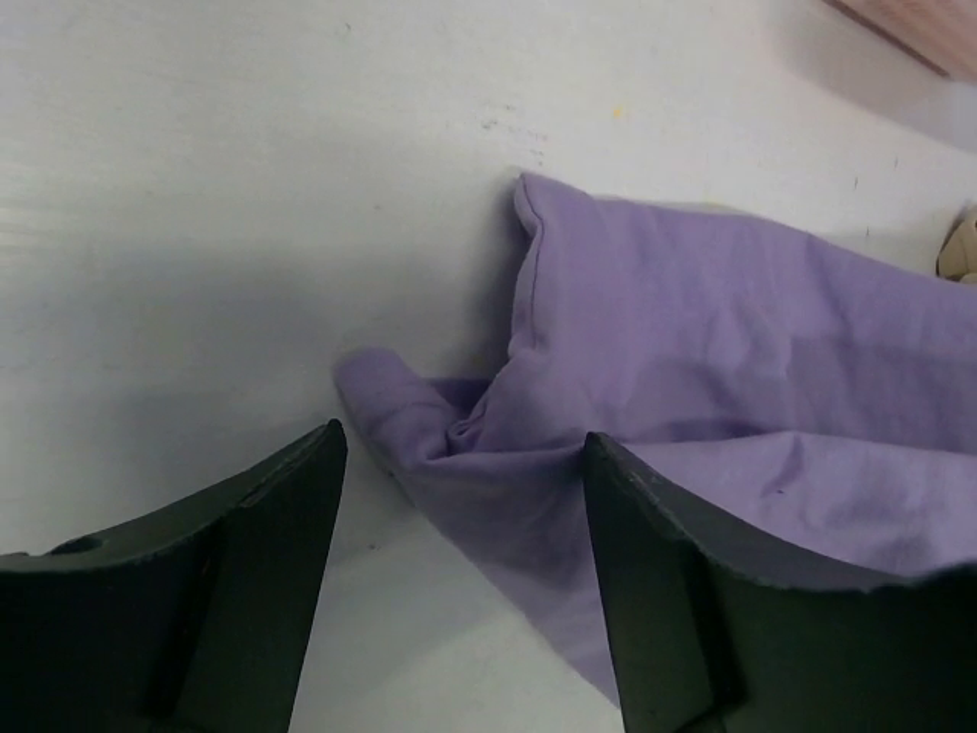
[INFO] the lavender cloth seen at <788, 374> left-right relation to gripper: Right
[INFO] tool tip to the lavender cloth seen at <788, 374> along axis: 86 millimetres
